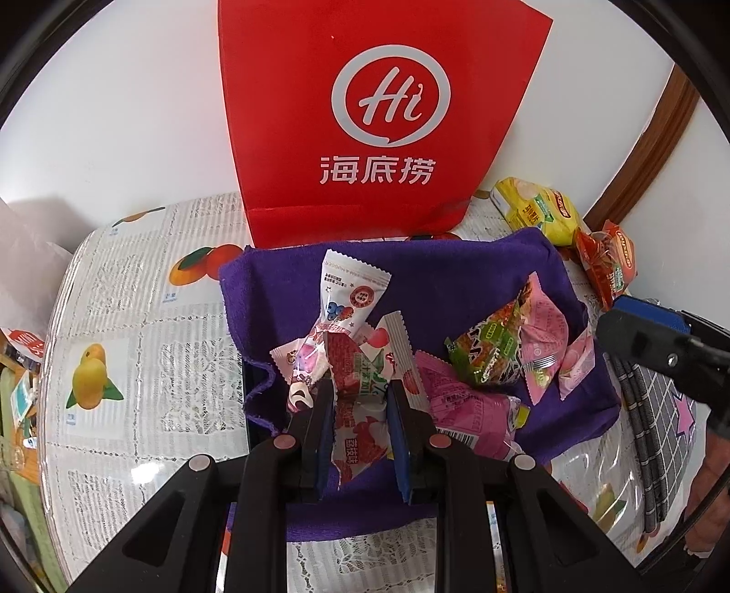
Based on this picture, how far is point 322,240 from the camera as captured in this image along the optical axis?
0.270m

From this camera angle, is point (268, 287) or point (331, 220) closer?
point (268, 287)

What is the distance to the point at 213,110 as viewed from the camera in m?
0.203

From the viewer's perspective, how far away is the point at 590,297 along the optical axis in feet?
0.979

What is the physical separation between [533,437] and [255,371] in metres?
0.229

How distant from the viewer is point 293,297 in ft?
0.730

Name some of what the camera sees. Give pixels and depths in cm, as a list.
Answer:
- red sachet [358, 411]: 11.6 cm

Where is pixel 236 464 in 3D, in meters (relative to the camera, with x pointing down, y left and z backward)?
(0.045, 0.038, -0.072)

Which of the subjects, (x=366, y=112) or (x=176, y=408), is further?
(x=176, y=408)

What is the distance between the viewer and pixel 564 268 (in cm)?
25.8

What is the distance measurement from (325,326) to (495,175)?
15.00 inches

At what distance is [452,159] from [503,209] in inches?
7.43

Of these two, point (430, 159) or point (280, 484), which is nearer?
point (280, 484)

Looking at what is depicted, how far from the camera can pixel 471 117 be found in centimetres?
16.6

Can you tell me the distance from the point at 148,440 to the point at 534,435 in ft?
1.053

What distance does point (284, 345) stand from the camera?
191 mm

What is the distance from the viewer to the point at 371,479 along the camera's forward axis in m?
0.171

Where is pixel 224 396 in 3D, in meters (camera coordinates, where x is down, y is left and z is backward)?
(0.060, 0.102, -0.188)
